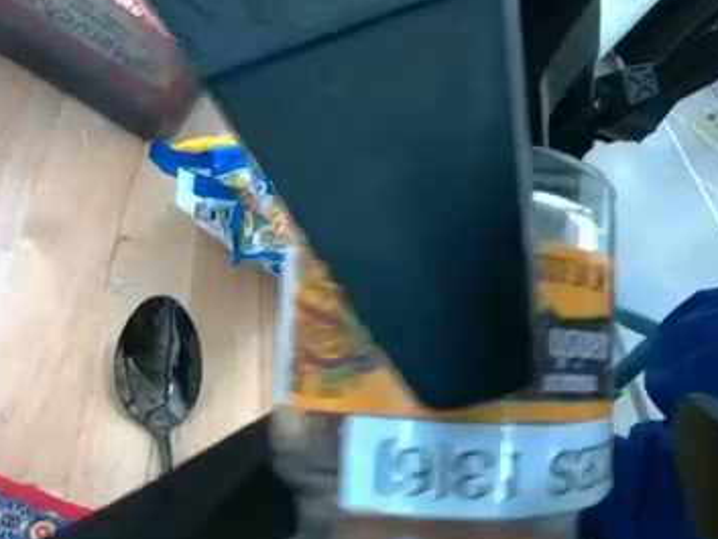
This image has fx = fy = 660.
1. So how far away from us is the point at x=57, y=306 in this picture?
Approx. 35.6 cm.
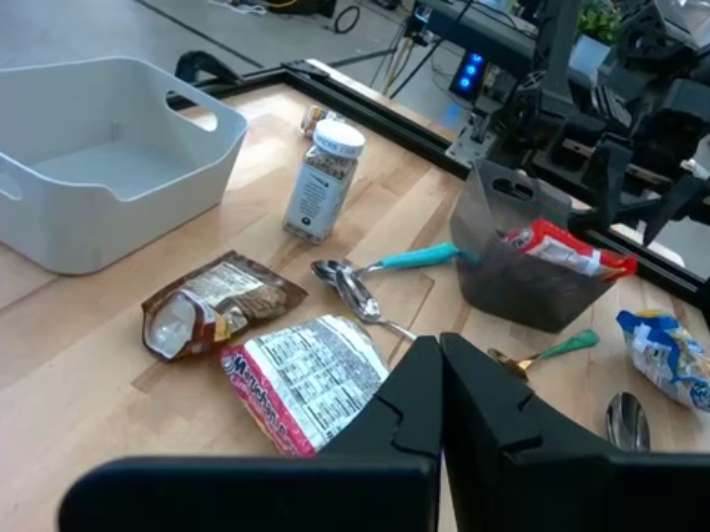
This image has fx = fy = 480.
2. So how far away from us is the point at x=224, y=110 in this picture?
Approx. 43.8 cm.
